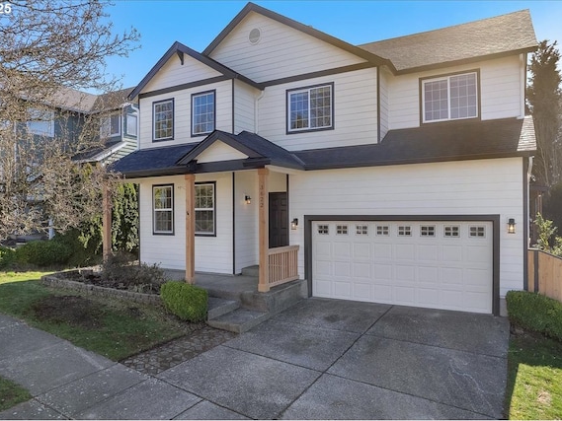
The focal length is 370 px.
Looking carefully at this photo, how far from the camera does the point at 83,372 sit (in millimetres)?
5484

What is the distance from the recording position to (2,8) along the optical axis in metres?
4.60

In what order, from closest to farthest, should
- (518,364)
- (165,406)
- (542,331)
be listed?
(165,406)
(518,364)
(542,331)

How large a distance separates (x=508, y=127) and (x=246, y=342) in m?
7.70

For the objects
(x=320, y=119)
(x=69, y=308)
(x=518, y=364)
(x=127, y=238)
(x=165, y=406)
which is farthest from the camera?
(x=127, y=238)

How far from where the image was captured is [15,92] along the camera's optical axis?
15.3 ft

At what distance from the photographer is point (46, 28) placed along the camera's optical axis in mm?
4742

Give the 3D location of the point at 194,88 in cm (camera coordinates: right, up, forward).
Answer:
(-275, 387, 1167)

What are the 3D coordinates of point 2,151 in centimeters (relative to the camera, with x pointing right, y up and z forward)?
(-418, 89, 555)

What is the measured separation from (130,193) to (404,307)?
35.3 feet

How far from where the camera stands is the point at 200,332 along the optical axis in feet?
24.0

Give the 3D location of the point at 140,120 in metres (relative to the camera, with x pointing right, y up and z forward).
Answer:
(-4.89, 3.13, 12.86)

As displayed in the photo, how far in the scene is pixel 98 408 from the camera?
14.7 ft

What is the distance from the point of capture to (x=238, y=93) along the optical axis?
1095 centimetres

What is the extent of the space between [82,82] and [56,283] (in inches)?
280

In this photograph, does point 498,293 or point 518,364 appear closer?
point 518,364

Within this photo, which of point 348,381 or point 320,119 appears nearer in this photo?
point 348,381

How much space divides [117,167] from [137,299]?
15.8 ft

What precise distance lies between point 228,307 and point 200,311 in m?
0.71

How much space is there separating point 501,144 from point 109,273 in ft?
33.4

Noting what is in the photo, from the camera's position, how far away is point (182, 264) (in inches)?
467

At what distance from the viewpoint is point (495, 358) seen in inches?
234

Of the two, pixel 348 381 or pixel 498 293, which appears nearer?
pixel 348 381
